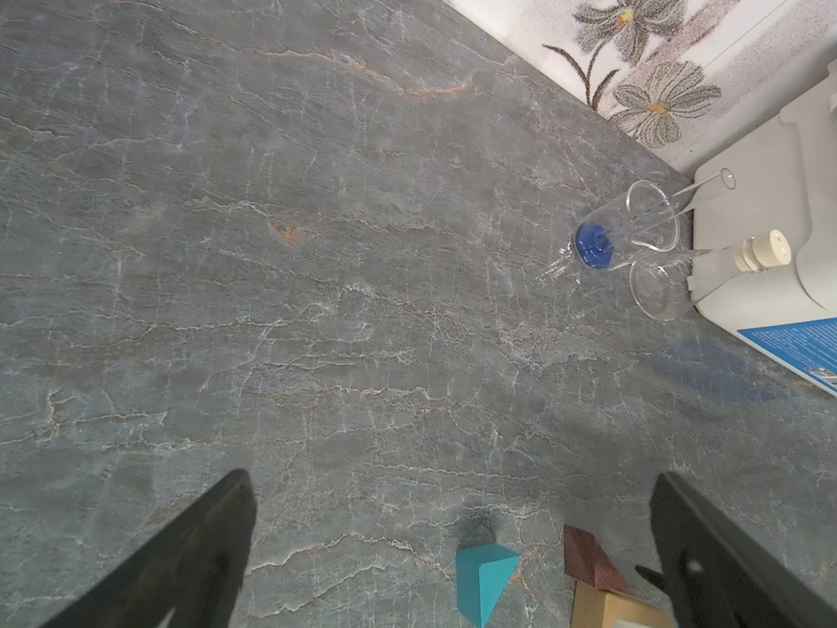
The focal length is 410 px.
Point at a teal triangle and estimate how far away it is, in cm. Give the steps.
Location: (487, 565)
Endpoints: (457, 570), (502, 593)
Apparent size = √((502 − 457)² + (593 − 570)²) = 51 px
True size ≈ 2.8 cm
Depth = focal length × true size ÷ apparent size = 410 × 2.8 ÷ 51 = 22.5 cm
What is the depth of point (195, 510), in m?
0.085
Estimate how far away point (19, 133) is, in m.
0.218
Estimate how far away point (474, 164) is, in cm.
35.2
